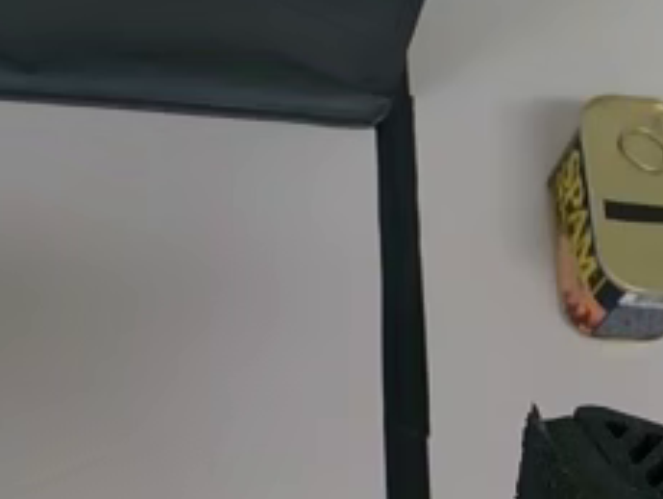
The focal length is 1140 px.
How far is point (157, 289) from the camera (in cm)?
49.3
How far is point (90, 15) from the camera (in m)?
0.49
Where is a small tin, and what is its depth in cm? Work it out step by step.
Position in the image: (644, 255)
Edges: (631, 100), (647, 339)
Span in pixels = √((647 - 631)² + (339 - 100)²) = 240 px
Real span ≈ 10.5 cm
Distance from the camera = focal length · real span / span in pixels = 1140 · 10.5 / 240 = 49.9 cm
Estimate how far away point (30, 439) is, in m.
0.46
